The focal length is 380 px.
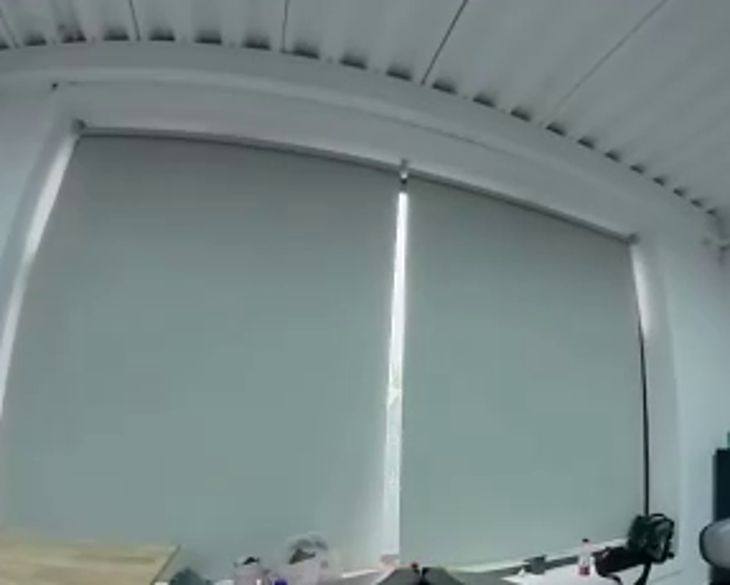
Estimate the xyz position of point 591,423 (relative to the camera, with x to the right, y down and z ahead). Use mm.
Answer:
(1327, 731, 1905)

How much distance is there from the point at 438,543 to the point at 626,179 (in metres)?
2.540

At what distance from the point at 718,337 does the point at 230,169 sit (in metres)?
3.399

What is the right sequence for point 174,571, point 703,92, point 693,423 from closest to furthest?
point 174,571
point 703,92
point 693,423

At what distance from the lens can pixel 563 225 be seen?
92.68 inches

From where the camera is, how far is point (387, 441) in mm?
1669

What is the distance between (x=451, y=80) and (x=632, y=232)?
167.6cm

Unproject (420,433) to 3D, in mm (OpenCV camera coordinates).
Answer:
(253, 650, 1667)

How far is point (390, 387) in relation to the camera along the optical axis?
1.761 meters

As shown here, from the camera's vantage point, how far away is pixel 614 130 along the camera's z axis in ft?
6.843

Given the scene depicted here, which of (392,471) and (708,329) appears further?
(708,329)

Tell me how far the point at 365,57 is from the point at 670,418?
274.5cm

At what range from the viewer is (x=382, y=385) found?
175.6 centimetres

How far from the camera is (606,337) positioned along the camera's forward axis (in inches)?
84.46

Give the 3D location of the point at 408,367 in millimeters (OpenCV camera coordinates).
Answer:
(202, 351, 1772)

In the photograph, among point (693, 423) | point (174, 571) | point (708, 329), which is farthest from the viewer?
point (708, 329)

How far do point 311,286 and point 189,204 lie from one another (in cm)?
72.8

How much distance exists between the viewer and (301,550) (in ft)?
4.563

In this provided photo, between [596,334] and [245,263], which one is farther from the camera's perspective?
[596,334]

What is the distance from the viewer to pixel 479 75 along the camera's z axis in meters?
1.946

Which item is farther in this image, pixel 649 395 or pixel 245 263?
pixel 649 395

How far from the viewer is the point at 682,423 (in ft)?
5.877

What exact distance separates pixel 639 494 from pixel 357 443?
188.8 cm
